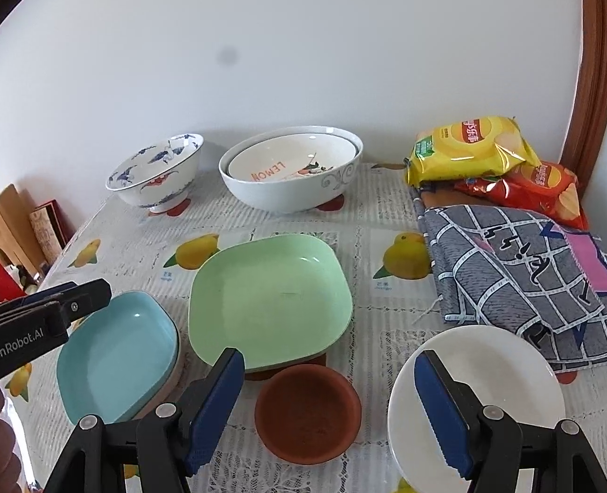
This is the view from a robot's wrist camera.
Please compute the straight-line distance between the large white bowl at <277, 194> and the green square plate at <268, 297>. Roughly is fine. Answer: They're about 5 inches apart.
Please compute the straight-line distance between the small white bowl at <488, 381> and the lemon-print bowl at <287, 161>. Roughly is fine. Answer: They're about 16 inches apart.
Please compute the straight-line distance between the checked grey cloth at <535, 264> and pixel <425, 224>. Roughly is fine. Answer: They're about 5 inches apart.
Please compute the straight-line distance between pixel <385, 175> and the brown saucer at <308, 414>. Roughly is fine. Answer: They're about 14 inches apart.
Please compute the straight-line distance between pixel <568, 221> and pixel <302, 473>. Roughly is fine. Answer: They're about 16 inches apart.
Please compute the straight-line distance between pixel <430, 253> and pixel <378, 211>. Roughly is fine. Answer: They're about 4 inches apart.
